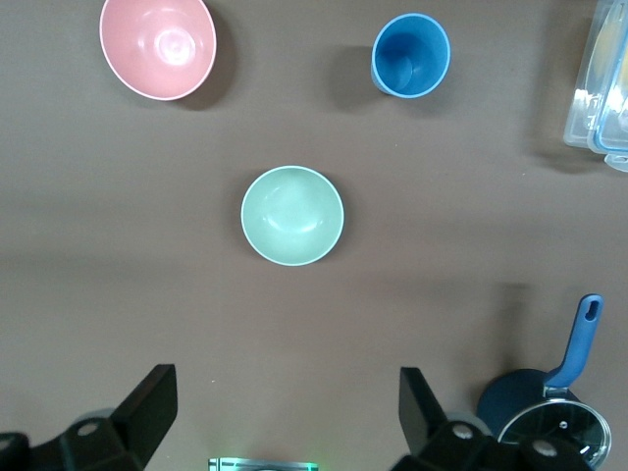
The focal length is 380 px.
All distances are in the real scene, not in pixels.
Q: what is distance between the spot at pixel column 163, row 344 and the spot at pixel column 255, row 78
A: roughly 43.4 centimetres
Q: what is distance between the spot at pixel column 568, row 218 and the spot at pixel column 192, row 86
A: roughly 55.7 centimetres
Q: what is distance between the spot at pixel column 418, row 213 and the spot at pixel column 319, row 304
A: roughly 20.5 centimetres
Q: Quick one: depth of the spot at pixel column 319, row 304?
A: roughly 59.4 centimetres
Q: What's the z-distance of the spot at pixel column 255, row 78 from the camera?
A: roughly 50.5 centimetres
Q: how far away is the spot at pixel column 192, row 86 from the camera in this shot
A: roughly 47.0 centimetres
